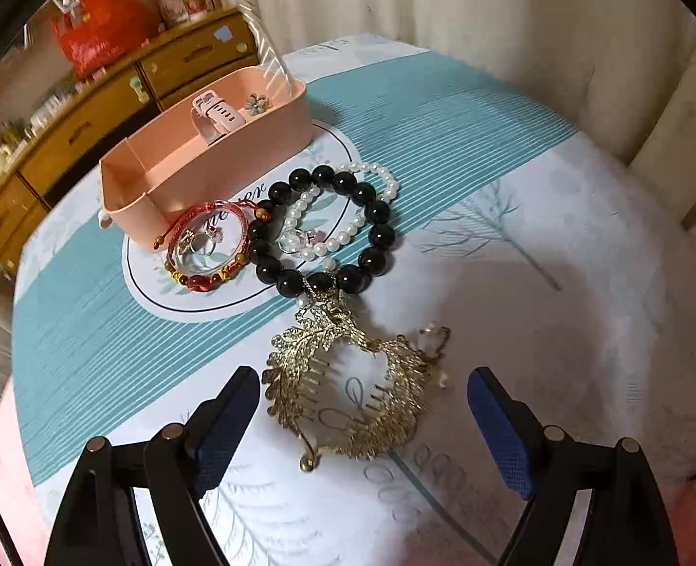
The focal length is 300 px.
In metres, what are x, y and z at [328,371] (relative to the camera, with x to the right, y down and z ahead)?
(-0.009, 0.043, 0.140)

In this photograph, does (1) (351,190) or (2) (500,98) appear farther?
(2) (500,98)

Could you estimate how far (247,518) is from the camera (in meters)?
0.107

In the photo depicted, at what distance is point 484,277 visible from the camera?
154 mm

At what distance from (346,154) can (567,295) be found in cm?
18.0

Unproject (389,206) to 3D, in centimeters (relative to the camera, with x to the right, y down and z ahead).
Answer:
(2.4, -4.5, 17.1)

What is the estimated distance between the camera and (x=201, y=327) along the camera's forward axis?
0.516ft

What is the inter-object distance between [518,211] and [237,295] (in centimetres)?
18.5

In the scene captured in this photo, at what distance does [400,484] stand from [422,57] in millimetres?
441

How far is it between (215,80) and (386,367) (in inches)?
37.63

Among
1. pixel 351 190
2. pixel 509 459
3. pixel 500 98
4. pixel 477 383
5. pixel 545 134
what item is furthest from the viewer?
pixel 500 98

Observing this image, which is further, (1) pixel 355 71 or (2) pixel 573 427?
(1) pixel 355 71

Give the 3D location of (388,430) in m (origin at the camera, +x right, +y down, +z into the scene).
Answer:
(0.018, 0.067, 0.123)

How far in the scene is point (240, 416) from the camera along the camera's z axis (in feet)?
0.297

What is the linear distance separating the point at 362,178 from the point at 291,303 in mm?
100

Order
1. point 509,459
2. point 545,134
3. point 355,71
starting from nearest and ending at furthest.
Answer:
point 509,459
point 545,134
point 355,71

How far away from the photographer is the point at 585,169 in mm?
191

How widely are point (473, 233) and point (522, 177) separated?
76 mm

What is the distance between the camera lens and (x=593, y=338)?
0.423 ft

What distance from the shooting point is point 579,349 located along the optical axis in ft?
0.418

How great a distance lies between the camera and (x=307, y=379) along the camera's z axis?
5.37 inches

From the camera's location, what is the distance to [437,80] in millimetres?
267

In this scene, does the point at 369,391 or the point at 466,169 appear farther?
the point at 466,169
